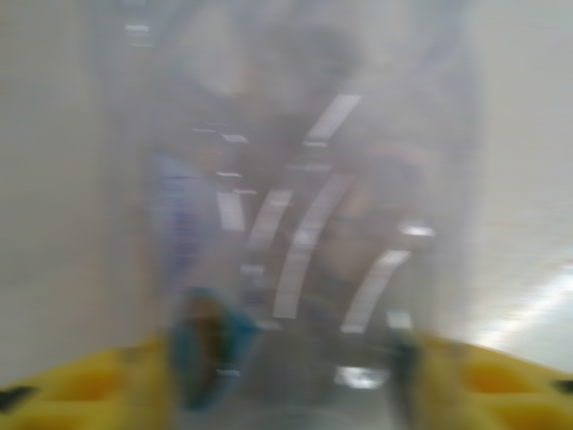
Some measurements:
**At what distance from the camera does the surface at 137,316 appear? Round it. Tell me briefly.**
I'd say 9 cm.

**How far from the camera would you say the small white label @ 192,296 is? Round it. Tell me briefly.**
I'd say 9 cm.

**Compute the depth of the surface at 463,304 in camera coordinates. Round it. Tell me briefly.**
9 cm, roughly.

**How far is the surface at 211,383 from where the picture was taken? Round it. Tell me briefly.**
The depth is 9 cm.

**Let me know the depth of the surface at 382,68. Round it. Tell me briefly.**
Maybe 8 cm.

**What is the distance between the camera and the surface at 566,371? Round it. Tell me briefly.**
It's roughly 9 cm from the lens.

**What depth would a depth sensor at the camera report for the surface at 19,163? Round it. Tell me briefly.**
9 cm from the camera.

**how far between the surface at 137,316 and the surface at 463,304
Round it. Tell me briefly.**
About 8 cm apart.

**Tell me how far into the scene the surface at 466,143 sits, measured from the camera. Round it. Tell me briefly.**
It's roughly 8 cm from the lens.

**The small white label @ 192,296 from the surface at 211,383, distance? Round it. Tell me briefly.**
Roughly 2 cm in a straight line.

